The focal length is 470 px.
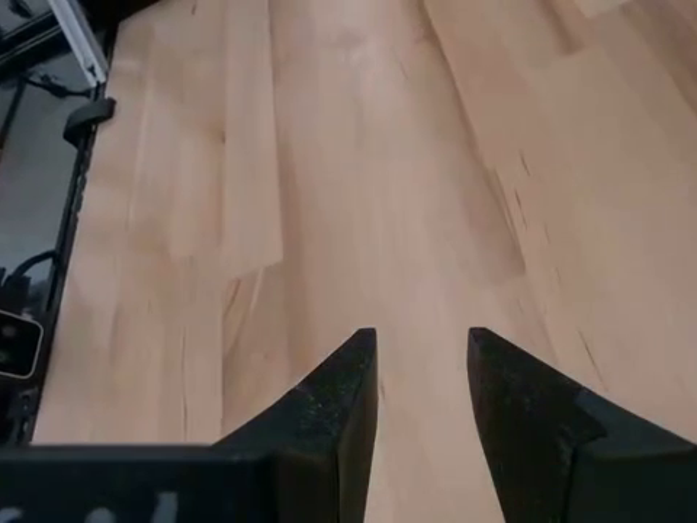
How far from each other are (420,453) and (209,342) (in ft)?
0.495

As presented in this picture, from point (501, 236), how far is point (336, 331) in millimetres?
107

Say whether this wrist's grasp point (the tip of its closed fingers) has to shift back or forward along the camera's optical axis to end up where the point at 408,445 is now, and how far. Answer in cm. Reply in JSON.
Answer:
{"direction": "forward", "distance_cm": 11.7}

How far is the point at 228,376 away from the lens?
0.285m

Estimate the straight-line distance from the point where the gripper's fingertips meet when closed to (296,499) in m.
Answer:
0.069

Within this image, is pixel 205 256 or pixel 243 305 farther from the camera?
pixel 205 256

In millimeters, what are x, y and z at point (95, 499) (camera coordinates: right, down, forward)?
(-19, 18, 37)

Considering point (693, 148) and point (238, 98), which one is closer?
point (693, 148)

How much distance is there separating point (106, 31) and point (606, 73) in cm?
54.8

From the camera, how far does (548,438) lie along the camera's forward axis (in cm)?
6.4

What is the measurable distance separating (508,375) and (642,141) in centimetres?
23.2

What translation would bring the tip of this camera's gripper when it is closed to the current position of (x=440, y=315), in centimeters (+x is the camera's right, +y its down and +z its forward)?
(3.1, 1.0, 14.1)

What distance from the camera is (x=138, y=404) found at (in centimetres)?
30.1

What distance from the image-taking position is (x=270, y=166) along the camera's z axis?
0.357m

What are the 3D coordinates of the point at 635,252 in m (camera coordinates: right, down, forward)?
(0.142, -0.005, 0.223)

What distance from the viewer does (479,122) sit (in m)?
0.299

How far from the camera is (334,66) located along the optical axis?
0.384 meters

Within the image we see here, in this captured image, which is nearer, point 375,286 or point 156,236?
point 375,286

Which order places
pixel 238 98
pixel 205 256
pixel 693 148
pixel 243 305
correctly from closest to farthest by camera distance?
pixel 693 148 → pixel 243 305 → pixel 205 256 → pixel 238 98

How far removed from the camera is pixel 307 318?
0.925 feet

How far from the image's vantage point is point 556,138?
270 mm

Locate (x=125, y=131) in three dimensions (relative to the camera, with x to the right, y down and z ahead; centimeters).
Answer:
(-20.9, -12.3, 46.0)

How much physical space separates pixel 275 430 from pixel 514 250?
0.213 metres

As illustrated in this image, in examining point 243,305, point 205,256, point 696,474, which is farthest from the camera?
point 205,256

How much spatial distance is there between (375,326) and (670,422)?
0.475 ft

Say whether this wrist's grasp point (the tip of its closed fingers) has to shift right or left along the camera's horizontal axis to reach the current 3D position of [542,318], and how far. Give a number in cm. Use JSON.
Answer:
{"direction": "right", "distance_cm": 7.7}

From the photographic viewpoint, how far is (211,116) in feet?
1.370
